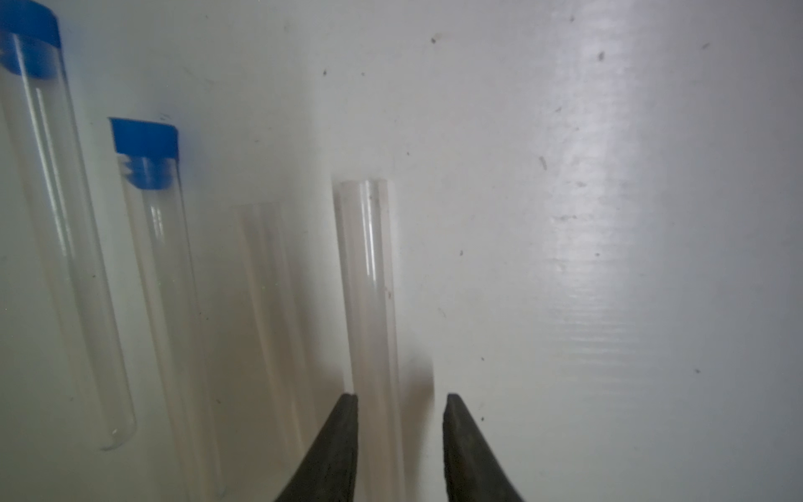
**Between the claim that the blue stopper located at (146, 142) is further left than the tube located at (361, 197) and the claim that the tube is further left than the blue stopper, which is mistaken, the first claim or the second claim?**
the second claim

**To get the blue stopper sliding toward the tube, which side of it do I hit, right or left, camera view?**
left

